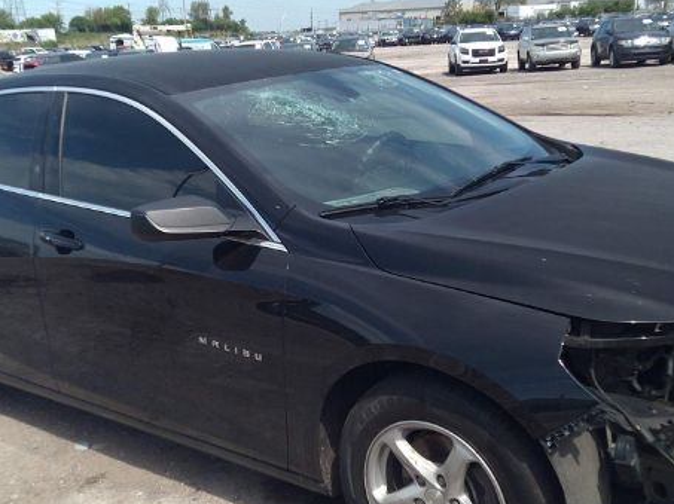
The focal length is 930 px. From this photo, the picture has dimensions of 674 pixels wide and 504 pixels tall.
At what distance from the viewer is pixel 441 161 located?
3.87 metres

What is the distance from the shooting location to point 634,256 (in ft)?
9.58

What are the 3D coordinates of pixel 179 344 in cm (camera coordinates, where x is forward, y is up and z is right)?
(355, -35, -60)

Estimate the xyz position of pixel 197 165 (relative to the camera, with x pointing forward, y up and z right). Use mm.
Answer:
(3518, 325, -527)

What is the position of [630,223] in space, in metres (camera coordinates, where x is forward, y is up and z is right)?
(3.21, 0.10, 1.01)

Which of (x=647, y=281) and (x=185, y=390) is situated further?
(x=185, y=390)

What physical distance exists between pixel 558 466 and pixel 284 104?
75.4 inches

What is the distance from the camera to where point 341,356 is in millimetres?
3039

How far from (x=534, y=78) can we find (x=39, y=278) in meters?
26.0

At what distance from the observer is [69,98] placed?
160 inches

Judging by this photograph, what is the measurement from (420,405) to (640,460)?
0.66 metres

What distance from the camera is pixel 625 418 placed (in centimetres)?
262

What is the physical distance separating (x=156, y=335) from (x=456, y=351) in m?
1.36

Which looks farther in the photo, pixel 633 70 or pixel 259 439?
pixel 633 70

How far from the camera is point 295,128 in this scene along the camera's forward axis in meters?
3.72

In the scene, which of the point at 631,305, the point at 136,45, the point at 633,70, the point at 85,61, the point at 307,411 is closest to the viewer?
the point at 631,305

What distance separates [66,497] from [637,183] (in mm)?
2705

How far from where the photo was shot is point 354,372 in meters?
3.08

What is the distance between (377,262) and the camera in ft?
9.92

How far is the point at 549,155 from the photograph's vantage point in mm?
4292

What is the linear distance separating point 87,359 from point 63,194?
27.9 inches

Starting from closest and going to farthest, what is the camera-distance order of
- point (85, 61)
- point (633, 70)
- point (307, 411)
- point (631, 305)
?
1. point (631, 305)
2. point (307, 411)
3. point (85, 61)
4. point (633, 70)

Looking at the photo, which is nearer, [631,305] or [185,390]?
[631,305]
